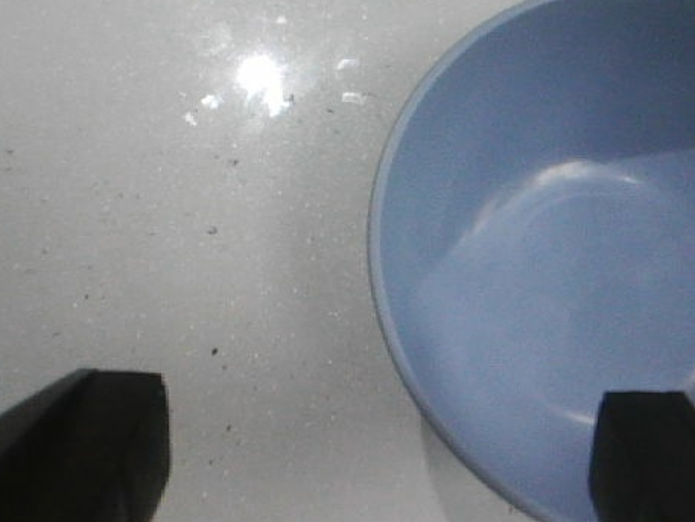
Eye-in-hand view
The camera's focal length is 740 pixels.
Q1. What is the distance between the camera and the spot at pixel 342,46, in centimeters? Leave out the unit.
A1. 25.1

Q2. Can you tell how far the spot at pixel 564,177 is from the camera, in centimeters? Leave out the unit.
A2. 23.4

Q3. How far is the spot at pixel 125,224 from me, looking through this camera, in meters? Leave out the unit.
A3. 0.239

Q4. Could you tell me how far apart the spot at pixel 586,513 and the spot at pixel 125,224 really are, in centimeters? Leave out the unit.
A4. 15.9

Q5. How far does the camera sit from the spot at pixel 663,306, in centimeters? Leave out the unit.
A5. 22.2

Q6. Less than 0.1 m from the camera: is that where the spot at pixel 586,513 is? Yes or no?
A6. no

